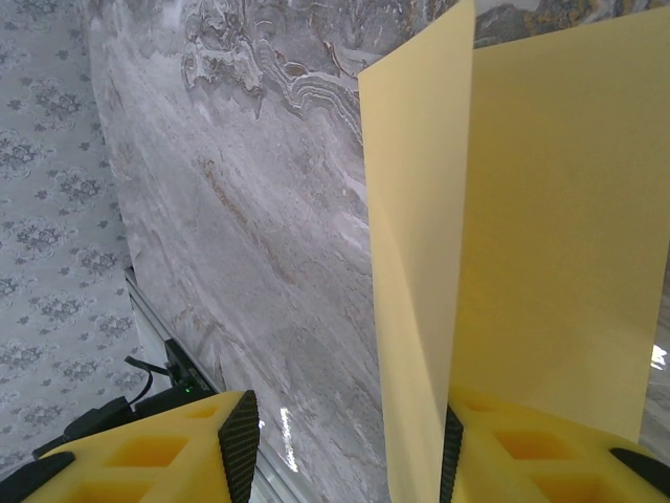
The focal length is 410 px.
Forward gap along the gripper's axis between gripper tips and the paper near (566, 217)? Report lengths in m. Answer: 0.03
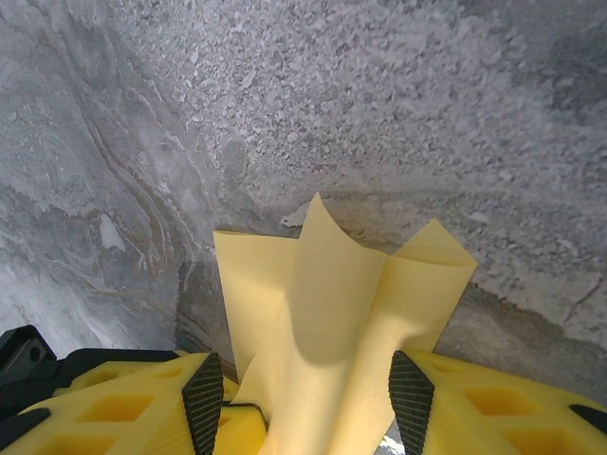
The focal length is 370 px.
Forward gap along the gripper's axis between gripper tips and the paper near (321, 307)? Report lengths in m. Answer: 0.01
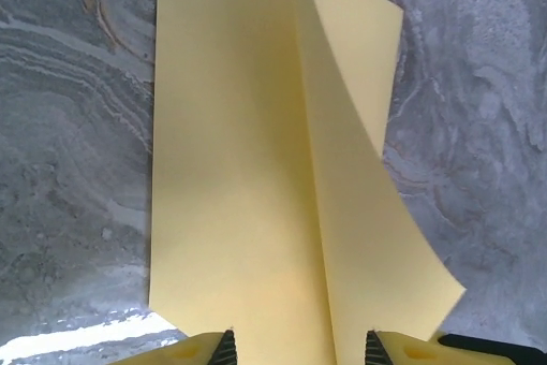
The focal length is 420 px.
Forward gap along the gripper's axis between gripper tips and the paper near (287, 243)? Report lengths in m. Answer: 0.06
